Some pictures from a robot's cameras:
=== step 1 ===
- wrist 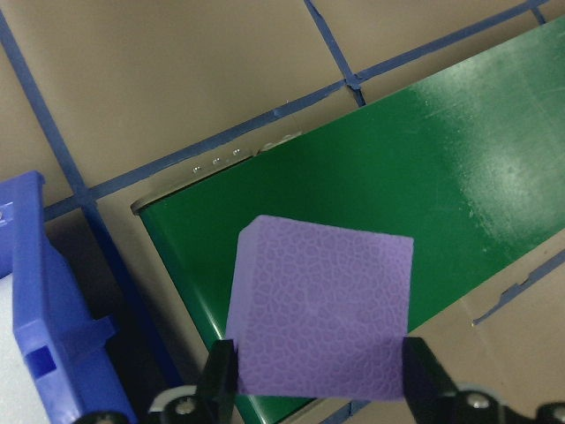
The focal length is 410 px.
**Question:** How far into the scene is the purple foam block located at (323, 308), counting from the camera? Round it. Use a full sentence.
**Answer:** Measured from the camera, the purple foam block located at (323, 308) is 6 inches away.

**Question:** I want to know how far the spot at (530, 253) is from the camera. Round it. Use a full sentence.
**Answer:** The spot at (530, 253) sits 15 inches from the camera.

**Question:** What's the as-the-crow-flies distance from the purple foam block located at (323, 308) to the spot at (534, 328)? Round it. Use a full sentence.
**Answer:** Taking depth into account, the purple foam block located at (323, 308) and the spot at (534, 328) are 12 inches apart.

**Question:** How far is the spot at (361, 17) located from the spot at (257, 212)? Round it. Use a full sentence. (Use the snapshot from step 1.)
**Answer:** The straight-line distance between the spot at (361, 17) and the spot at (257, 212) is 9 inches.

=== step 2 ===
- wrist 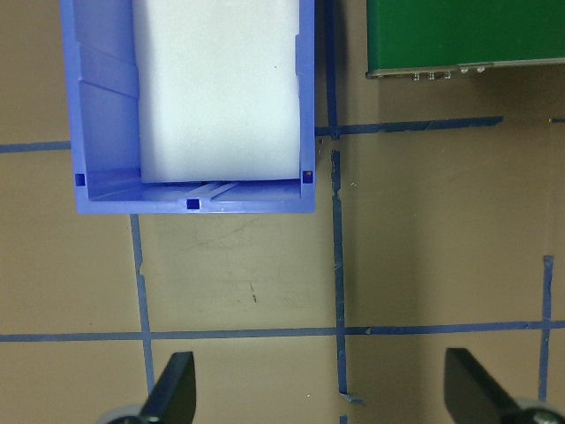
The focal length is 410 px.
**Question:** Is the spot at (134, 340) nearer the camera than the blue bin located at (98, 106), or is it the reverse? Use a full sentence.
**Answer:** The spot at (134, 340) and the blue bin located at (98, 106) differ in depth, and the closer of them is the blue bin located at (98, 106).

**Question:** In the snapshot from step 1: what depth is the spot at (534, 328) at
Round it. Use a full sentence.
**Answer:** Measured from the camera, the spot at (534, 328) is 14 inches away.

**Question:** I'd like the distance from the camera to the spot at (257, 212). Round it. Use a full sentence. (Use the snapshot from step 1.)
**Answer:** Seen from the camera, the spot at (257, 212) lies at a depth of 10 inches.

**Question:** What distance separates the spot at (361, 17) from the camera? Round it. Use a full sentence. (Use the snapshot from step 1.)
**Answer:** The depth of the spot at (361, 17) is 15 inches.

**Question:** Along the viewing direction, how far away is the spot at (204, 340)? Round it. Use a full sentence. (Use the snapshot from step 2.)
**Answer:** The range from the camera to the spot at (204, 340) is 20 inches.

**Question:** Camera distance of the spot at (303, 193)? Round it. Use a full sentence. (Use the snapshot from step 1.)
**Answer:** The distance between the lens and the spot at (303, 193) is 10 inches.

